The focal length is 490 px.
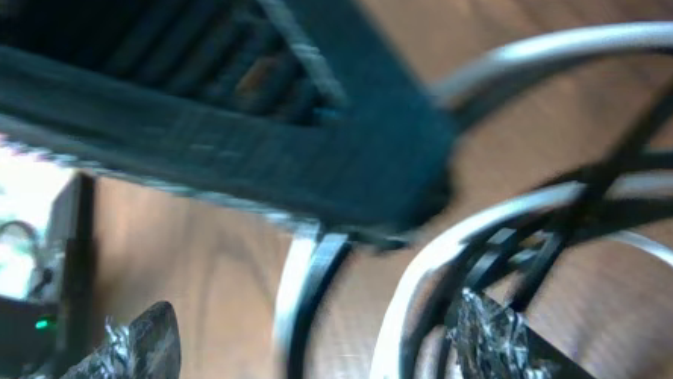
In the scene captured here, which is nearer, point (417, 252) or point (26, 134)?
point (26, 134)

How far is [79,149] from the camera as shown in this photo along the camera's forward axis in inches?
2.29

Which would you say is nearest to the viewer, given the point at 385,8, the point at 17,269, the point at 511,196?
the point at 511,196

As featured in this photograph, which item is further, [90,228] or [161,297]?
[90,228]

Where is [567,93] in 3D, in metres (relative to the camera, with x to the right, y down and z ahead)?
(0.100, -0.042, 0.217)

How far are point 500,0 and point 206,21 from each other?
239 millimetres

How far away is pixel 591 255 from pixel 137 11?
177mm

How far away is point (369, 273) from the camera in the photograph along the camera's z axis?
0.810 ft

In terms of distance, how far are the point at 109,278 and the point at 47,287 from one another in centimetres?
6.4

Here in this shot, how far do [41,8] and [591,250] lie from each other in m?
0.19

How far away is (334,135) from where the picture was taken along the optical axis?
0.06 metres

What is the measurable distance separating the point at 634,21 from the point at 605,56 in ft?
0.06

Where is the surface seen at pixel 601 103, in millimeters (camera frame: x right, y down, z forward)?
(108, -35, 206)

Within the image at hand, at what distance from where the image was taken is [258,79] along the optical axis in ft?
0.20

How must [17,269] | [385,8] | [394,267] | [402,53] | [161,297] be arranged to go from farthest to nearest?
[17,269] → [161,297] → [385,8] → [402,53] → [394,267]

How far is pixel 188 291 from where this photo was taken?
0.34m

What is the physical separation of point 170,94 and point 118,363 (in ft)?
0.14

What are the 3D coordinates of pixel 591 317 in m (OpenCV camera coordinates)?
(0.089, 0.044, 0.178)

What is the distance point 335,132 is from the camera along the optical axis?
0.06 metres

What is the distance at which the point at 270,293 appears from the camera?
0.29m

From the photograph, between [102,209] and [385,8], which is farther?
[102,209]

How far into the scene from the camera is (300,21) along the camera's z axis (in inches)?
2.33

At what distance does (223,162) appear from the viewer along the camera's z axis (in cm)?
5.7
